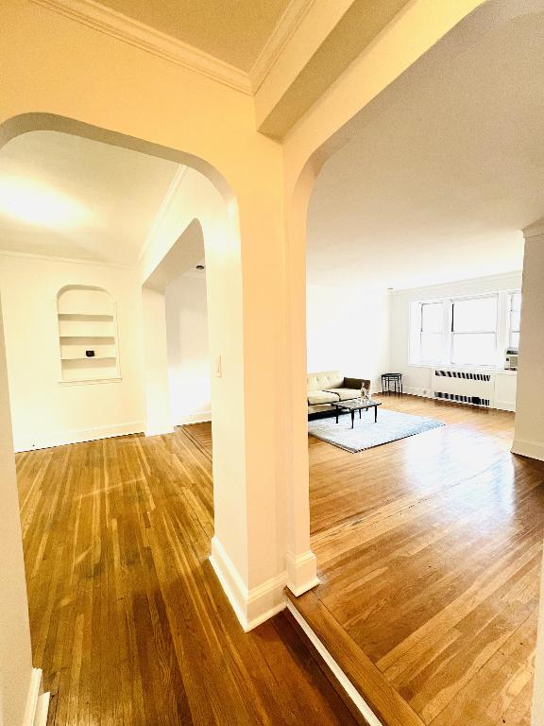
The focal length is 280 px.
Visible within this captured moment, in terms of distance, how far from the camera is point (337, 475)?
114 inches

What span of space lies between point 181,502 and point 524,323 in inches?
163

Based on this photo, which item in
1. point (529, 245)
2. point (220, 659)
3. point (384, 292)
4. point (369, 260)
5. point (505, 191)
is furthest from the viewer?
point (384, 292)

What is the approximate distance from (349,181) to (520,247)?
3.31 m

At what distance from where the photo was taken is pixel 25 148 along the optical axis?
1.75 m

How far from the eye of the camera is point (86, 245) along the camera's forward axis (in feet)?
11.5

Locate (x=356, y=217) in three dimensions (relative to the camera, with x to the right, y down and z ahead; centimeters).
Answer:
(86, -147, 287)

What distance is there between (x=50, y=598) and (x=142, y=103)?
2.52m

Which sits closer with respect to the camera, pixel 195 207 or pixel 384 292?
pixel 195 207

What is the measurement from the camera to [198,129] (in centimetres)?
121

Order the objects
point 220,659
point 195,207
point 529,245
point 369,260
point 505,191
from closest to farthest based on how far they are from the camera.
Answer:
point 220,659 → point 195,207 → point 505,191 → point 529,245 → point 369,260

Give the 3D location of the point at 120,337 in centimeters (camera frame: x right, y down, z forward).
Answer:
(-239, -39, 446)

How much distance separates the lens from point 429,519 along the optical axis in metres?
2.14

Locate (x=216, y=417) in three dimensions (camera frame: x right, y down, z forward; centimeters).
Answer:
(-34, 34, 177)

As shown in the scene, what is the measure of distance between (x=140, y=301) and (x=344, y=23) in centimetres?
421

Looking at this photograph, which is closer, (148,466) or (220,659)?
(220,659)

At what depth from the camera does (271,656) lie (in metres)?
1.29

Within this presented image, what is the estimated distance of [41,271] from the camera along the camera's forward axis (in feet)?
12.6

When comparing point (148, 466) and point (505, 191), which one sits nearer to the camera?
point (505, 191)

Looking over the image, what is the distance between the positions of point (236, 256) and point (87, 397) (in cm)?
405

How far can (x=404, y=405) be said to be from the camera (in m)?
6.04

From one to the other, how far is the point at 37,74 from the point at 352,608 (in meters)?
2.54

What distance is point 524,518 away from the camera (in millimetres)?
2133
